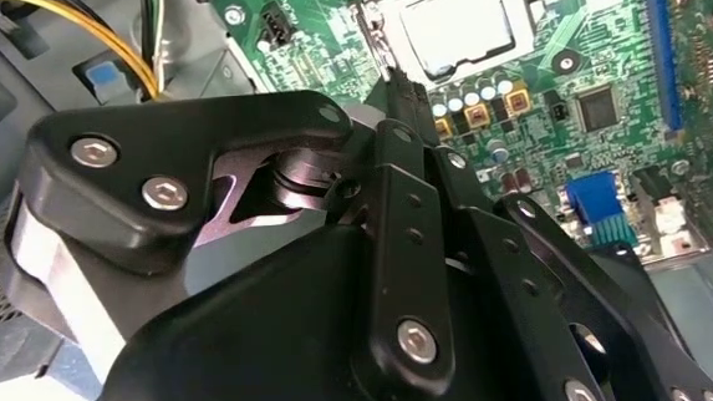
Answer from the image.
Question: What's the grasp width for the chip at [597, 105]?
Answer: roughly 15 mm

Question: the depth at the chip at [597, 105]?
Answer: roughly 220 mm

